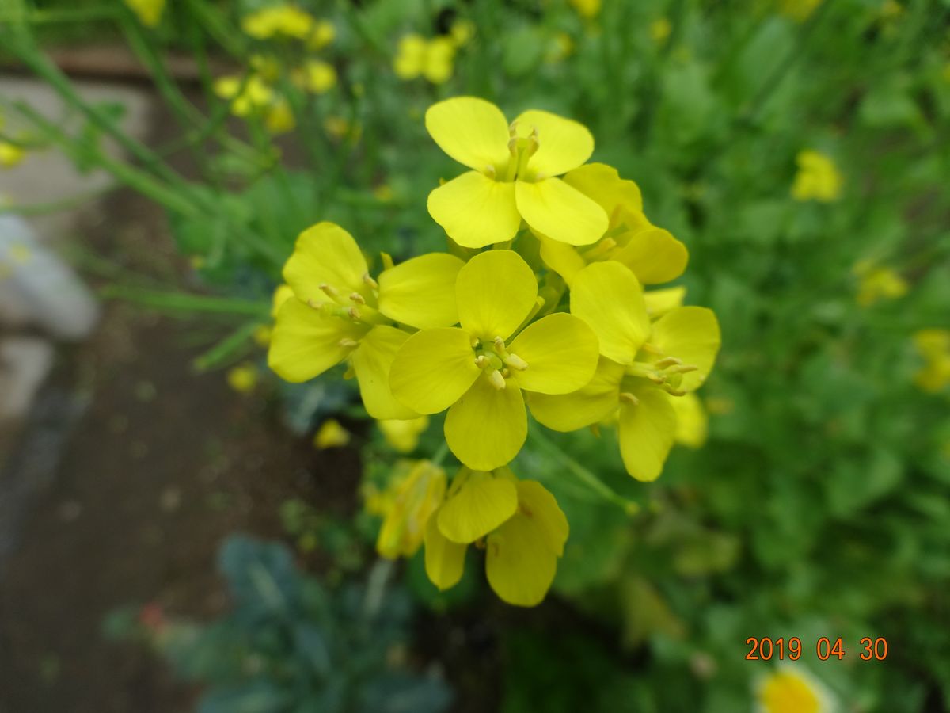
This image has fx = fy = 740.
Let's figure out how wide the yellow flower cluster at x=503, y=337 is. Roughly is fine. 5 centimetres
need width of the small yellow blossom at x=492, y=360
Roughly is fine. 2 centimetres
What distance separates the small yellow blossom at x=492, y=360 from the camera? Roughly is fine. 7 centimetres
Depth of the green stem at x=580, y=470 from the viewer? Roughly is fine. 9 centimetres
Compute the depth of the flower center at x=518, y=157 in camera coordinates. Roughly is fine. 8 centimetres
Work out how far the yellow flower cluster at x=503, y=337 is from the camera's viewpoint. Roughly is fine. 7 centimetres
